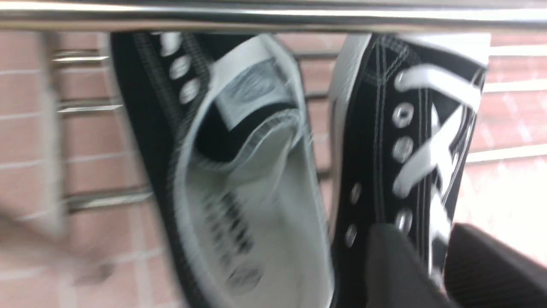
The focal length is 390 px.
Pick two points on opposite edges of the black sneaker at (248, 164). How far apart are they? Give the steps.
Physical size ≈ 7.3 cm
Edges: (150, 182), (311, 154)
Size in the image = sqrt((311 - 150)^2 + (182 - 154)^2) = 163 px
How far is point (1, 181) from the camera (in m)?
0.27
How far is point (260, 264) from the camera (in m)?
0.19
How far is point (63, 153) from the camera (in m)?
0.29
